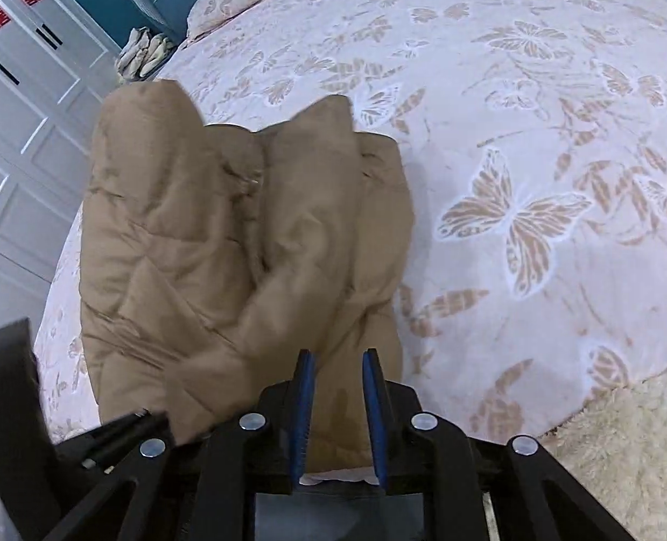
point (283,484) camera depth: 6.4 centimetres.
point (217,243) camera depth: 16.6 centimetres.
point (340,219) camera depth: 17.7 centimetres.
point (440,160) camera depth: 28.0 centimetres.
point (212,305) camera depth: 16.3 centimetres.
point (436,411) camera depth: 19.5 centimetres.
